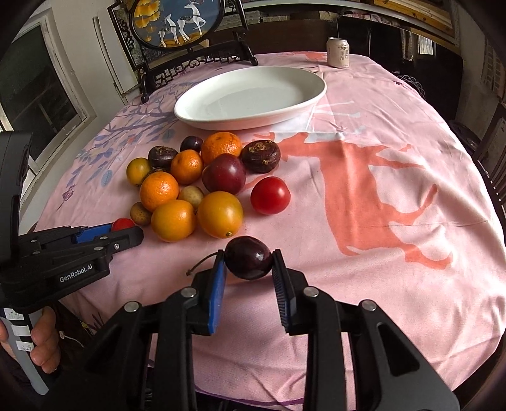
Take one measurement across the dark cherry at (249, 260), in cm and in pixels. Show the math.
Real span ≈ 2.7 cm
Opposite edges: (243, 235), (254, 280)
Apparent span = √((254 − 243)² + (280 − 235)²) = 46 px
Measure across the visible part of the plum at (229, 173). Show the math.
Real span ≈ 3.9 cm
Opposite edges: (203, 170), (245, 175)
Apparent span = √((245 − 203)² + (175 − 170)²) = 42 px
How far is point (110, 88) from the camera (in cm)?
98.6
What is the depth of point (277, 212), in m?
0.155
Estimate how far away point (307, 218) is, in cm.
15.6
